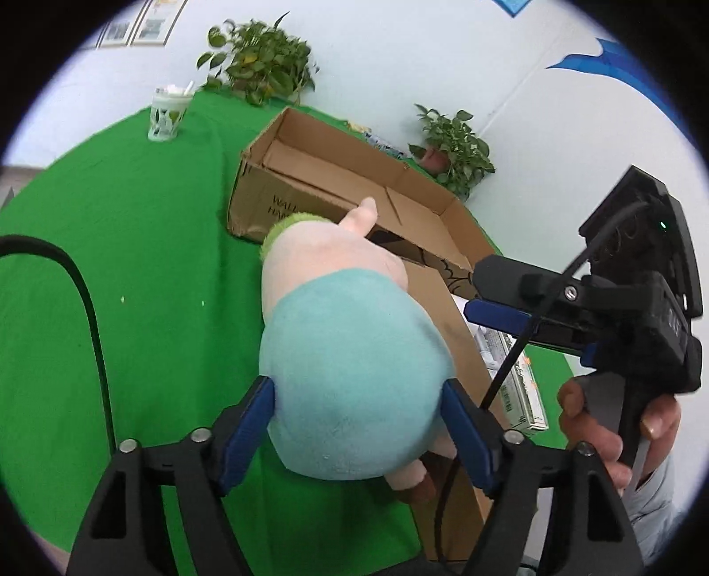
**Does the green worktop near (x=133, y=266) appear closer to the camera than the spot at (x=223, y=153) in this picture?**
yes

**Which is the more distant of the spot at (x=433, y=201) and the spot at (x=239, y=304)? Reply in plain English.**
I think the spot at (x=433, y=201).

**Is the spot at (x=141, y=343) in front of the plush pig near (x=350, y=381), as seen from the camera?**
no

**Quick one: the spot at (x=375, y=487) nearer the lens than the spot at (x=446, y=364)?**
no

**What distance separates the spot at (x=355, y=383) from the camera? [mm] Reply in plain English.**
Roughly 103 mm from the viewpoint.

